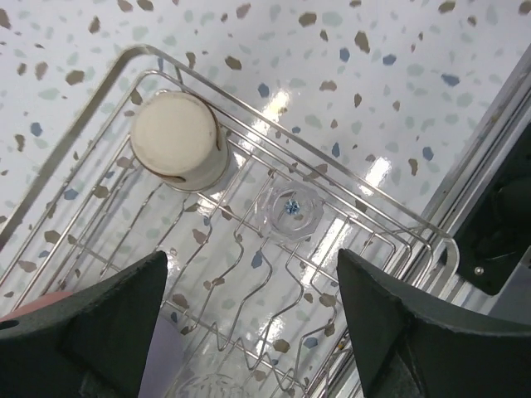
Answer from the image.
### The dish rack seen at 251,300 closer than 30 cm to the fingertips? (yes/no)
yes

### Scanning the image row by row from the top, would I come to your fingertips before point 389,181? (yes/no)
no

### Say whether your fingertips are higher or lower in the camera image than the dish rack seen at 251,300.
higher

